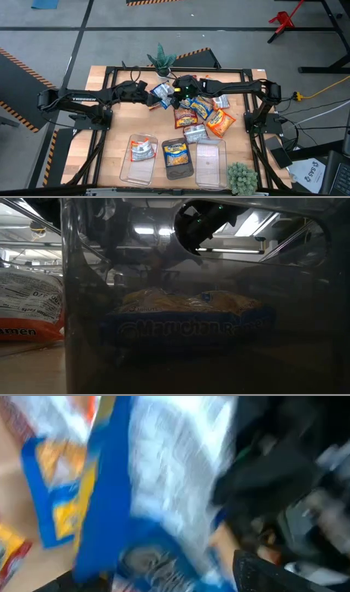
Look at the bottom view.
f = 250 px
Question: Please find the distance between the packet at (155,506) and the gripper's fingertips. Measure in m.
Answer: The fingertips are 0.033 metres from the packet at (155,506).

